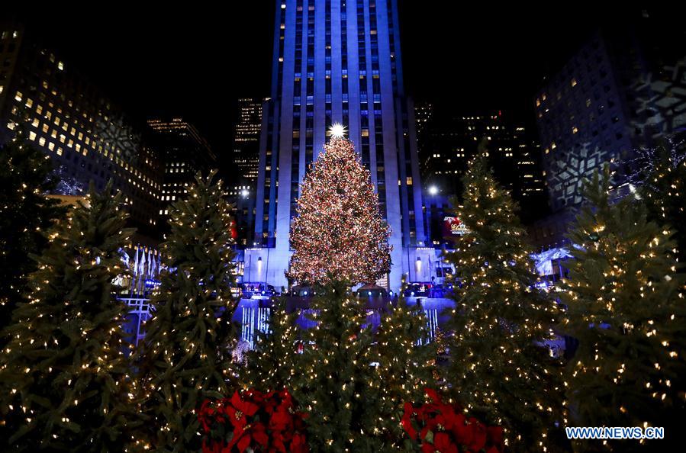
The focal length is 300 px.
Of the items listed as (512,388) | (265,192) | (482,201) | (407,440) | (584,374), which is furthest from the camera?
(265,192)

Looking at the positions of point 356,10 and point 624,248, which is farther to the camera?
point 356,10

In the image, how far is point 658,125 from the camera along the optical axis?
41.3m

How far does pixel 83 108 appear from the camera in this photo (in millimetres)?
65938

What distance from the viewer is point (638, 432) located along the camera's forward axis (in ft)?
10.7

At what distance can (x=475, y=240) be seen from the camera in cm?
675

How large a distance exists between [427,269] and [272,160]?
1095 inches

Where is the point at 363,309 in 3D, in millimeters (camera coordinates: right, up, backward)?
(353, -1418, -5148)

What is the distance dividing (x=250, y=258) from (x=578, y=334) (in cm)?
3937

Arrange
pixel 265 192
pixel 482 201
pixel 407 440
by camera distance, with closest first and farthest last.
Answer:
pixel 407 440 → pixel 482 201 → pixel 265 192

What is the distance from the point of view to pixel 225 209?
5.85m

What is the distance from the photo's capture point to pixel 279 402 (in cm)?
403

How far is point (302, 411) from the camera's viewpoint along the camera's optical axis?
3.64 metres

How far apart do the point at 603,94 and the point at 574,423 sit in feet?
207

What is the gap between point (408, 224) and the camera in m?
45.4

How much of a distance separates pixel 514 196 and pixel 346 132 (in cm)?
5699

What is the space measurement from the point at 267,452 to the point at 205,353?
1882mm

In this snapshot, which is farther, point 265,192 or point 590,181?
point 265,192

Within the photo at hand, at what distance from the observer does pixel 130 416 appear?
4.39m

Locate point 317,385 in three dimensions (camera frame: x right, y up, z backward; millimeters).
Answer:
(-316, -1937, -3658)

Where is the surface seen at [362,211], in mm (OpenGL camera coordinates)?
(1538, 1200, -24234)

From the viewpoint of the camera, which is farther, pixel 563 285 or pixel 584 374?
pixel 563 285

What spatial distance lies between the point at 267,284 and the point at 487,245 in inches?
1222
